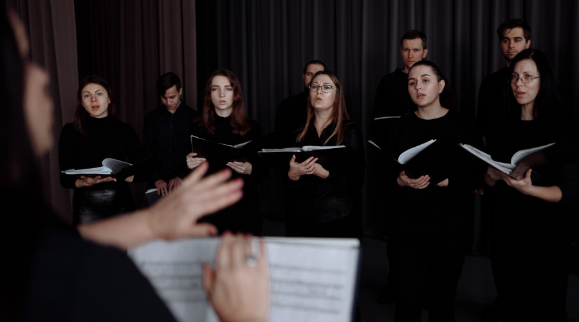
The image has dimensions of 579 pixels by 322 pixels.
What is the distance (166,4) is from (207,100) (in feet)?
9.02

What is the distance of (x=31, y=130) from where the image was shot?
0.60 meters

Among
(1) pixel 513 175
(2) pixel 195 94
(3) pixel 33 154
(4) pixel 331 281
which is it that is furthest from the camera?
(2) pixel 195 94

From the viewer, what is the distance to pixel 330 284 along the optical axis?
0.77 meters

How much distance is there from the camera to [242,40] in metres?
5.45

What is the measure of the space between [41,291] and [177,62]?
15.5 ft

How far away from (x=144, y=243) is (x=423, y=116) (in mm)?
1737

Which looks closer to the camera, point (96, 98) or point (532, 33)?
point (96, 98)

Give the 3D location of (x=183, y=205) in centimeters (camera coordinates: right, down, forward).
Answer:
(-19, 8, 74)

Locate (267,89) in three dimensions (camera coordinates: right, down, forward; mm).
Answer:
(-290, -936, 5324)

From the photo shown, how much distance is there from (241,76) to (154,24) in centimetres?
125

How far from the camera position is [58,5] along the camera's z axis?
4246 mm

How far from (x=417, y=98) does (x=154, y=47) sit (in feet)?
12.7

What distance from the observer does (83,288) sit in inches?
20.3

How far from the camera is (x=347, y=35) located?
4500 mm

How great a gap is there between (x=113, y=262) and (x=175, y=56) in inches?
187

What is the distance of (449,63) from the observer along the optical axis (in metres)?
3.72

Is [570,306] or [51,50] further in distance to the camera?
[51,50]

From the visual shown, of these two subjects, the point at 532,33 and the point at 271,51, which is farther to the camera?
the point at 271,51

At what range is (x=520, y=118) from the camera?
6.73 feet

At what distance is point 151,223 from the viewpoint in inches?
29.3

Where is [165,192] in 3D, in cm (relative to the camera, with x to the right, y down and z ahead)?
(-99, 25, 325)

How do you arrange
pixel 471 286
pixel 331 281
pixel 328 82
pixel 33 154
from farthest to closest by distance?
pixel 471 286 > pixel 328 82 > pixel 331 281 > pixel 33 154
